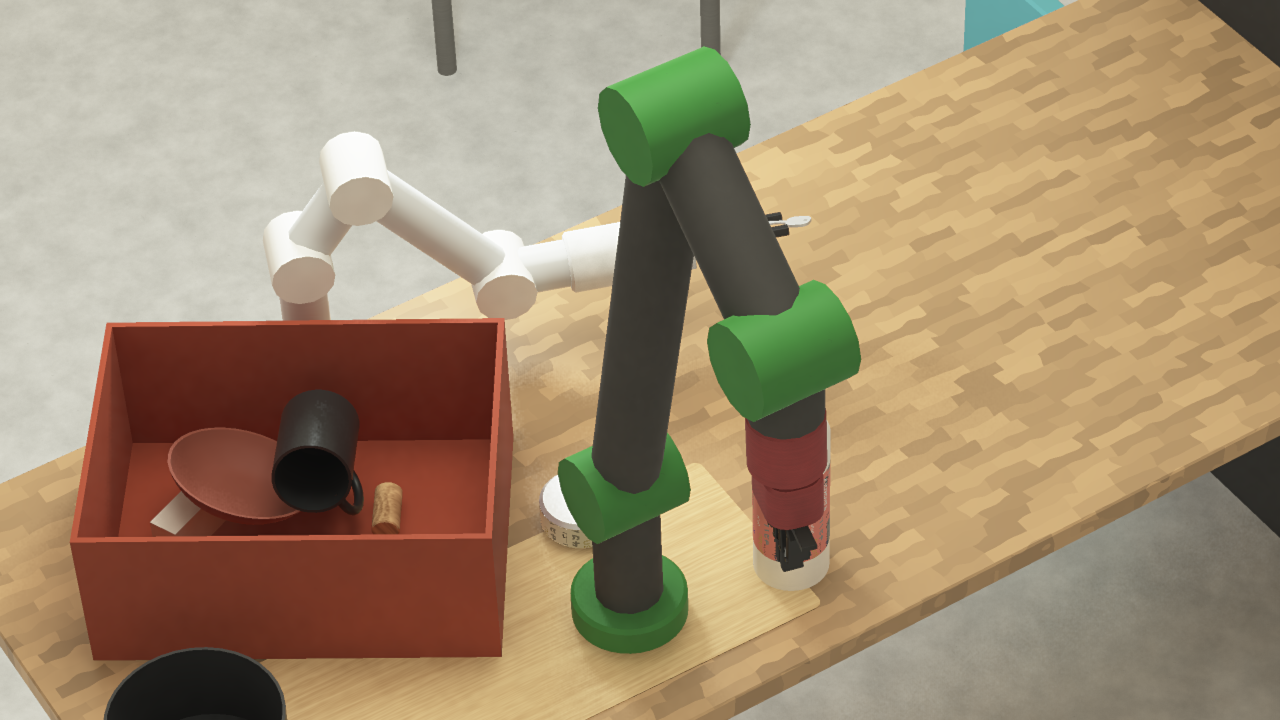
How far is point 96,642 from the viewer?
362.2 cm

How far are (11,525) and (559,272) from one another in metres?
0.614

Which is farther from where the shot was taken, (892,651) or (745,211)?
(892,651)

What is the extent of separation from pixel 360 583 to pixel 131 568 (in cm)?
21.8

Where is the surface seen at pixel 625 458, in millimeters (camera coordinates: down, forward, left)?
(91, 3443, 13)

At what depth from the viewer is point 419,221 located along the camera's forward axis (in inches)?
147.11

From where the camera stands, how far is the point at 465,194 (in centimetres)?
515.9

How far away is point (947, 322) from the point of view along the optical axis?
12.947 ft

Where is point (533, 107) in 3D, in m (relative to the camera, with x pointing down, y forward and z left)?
(-0.359, 5.286, 0.151)

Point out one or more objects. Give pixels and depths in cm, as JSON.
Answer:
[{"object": "cylinder", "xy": [387, 509], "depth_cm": 373.1}]

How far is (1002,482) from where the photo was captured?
3.777 m

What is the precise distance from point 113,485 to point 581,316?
1.807 ft

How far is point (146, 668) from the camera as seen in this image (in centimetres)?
351.1

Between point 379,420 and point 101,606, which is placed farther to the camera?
point 379,420

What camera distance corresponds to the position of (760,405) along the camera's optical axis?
3039mm

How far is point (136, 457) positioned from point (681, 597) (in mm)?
609

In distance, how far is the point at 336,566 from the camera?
3.540 m

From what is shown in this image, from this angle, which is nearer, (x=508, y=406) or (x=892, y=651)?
(x=508, y=406)
